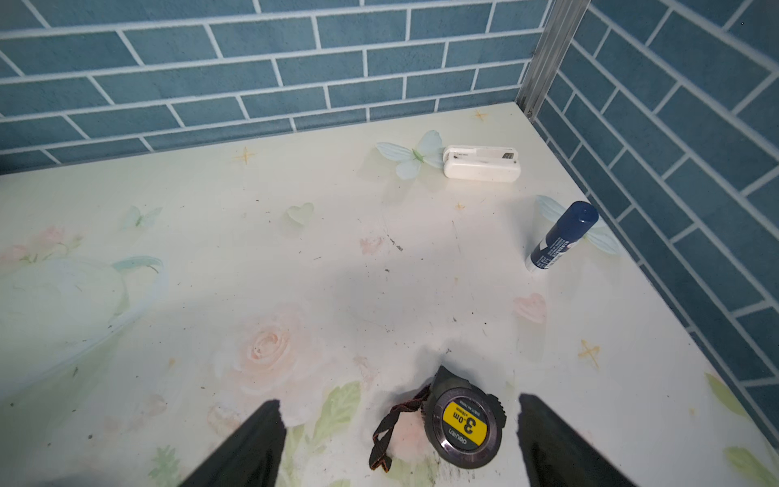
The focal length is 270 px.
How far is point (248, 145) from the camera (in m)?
0.42
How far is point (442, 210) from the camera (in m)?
0.37
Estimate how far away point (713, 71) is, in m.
0.29
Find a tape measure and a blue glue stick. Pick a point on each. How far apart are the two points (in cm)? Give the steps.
Tape measure: at (463, 413), depth ≈ 22.0 cm
Blue glue stick: at (577, 220), depth ≈ 25.3 cm
Offset across the image ≈ 18.7 cm
Depth offset = 25.3 − 22.0 = 3.3 cm
Total distance = √(offset across the image² + depth offset²) = √(18.7² + 3.3²) = 19.0 cm
